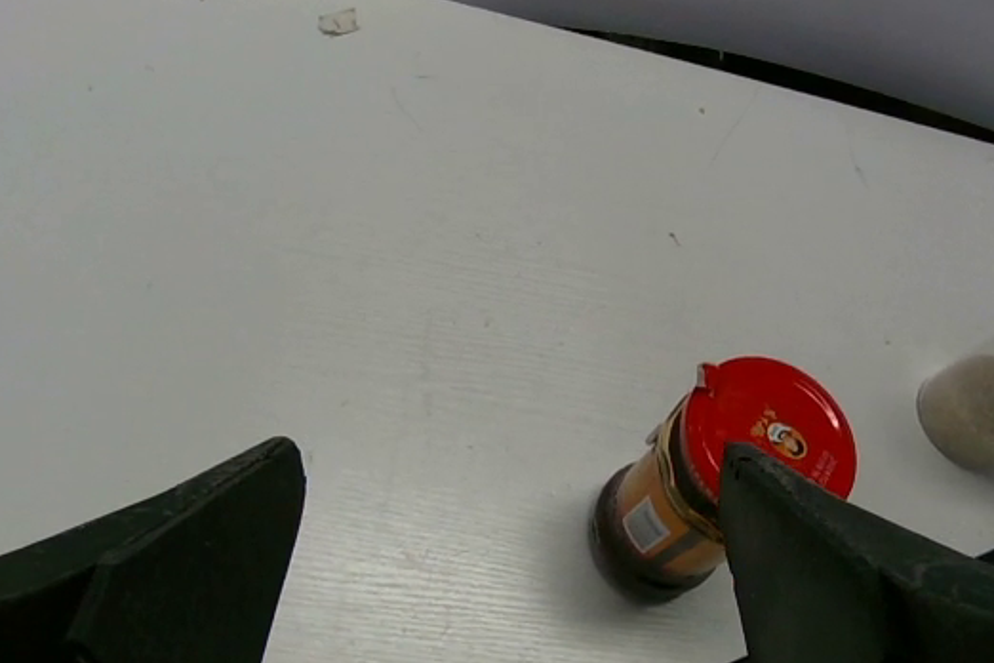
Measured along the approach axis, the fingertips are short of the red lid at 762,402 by 8.1 cm.
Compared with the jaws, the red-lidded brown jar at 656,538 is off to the right.
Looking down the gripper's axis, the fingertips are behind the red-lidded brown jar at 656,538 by 6.2 cm.
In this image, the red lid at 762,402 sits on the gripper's right.
